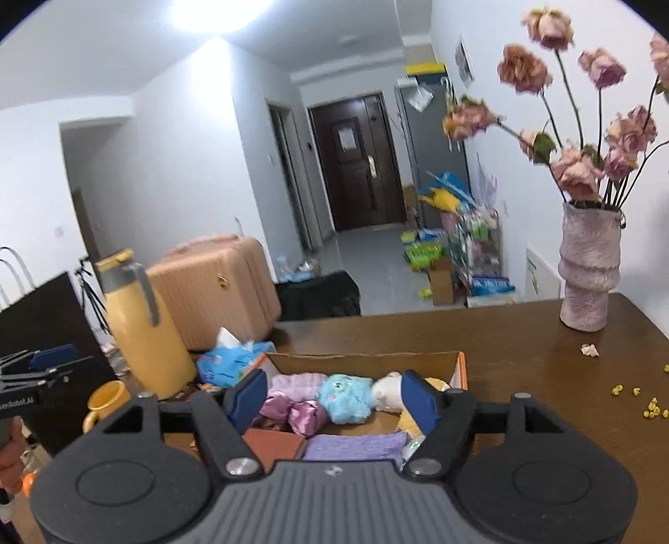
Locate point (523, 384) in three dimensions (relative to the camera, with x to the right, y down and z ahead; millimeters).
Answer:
(290, 127, 406)

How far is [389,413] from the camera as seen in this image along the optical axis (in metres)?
0.428

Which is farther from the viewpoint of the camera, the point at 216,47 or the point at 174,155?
the point at 174,155

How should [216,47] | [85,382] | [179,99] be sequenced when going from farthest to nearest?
[179,99]
[216,47]
[85,382]

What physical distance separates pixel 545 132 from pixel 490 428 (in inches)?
17.51

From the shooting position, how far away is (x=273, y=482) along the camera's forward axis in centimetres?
5.1

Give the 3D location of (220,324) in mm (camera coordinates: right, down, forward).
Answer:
(-254, 48, 652)

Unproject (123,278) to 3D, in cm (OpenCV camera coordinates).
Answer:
(-40.3, -4.5, 49.0)

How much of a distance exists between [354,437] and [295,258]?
128.38 inches

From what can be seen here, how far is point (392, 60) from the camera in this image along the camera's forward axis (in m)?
3.358

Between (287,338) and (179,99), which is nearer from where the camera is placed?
(287,338)

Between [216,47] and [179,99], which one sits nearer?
[216,47]

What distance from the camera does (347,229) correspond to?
486.4cm

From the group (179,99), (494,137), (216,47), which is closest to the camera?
(494,137)

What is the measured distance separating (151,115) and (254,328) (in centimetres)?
328.8

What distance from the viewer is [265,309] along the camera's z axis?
68.7cm

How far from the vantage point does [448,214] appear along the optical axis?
247.8 cm

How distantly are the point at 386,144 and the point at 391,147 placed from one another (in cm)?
8.0

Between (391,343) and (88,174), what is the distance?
14.769 feet

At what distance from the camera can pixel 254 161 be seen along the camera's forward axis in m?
2.714

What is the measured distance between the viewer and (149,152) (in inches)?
104.50

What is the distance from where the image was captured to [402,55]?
3228 mm

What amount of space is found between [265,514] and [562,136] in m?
1.165
